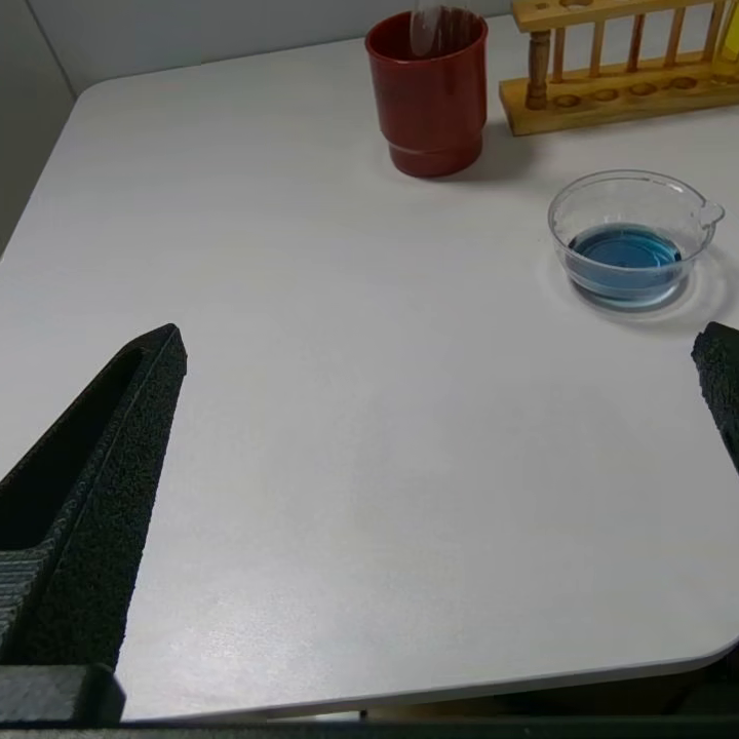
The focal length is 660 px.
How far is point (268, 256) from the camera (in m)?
0.445
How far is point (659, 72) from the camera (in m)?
0.508
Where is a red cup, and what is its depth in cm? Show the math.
Pixel: (427, 88)
Endpoints: (375, 94), (486, 95)
Apparent size = √((486 − 375)² + (95 − 94)²) = 111 px
Physical size ≈ 7.5 cm
Depth = focal length × physical size / apparent size = 660 × 7.5 / 111 = 44.6 cm
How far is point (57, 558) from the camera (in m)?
0.075
